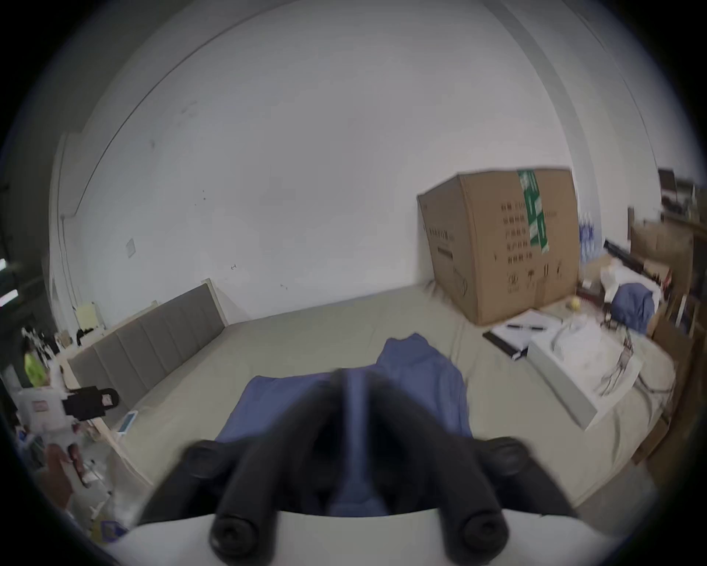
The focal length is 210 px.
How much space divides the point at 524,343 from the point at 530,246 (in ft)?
1.06

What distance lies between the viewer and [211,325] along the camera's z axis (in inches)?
48.35

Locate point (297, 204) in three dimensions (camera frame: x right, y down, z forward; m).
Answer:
(-0.328, -0.465, 1.156)

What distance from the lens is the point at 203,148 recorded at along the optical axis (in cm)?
106.4

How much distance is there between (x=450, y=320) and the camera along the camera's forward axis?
28.63 inches

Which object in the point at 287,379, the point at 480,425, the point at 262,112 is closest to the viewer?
the point at 480,425

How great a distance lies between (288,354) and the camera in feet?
2.59

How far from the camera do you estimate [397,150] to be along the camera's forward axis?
1.02m

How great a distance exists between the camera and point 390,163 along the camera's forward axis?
1048 mm

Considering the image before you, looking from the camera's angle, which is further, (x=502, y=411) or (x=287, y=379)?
(x=287, y=379)

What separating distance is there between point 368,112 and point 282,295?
1268 mm

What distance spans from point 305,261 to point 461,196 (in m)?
0.95

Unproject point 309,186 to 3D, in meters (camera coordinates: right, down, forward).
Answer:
(-0.256, -0.563, 1.121)

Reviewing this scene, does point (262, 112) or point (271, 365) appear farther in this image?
point (262, 112)

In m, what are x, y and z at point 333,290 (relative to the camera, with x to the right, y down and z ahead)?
(-0.122, 0.044, 1.286)

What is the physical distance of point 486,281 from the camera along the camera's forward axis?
585mm

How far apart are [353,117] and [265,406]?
1.43 meters

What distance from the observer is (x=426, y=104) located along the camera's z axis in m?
0.91

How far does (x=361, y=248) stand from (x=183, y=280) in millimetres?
1471

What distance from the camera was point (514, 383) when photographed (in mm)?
363

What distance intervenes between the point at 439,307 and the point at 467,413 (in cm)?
54.7

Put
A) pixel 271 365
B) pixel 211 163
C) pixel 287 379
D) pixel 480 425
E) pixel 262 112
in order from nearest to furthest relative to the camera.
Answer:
pixel 480 425
pixel 287 379
pixel 271 365
pixel 262 112
pixel 211 163

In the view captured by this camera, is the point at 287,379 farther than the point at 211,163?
No
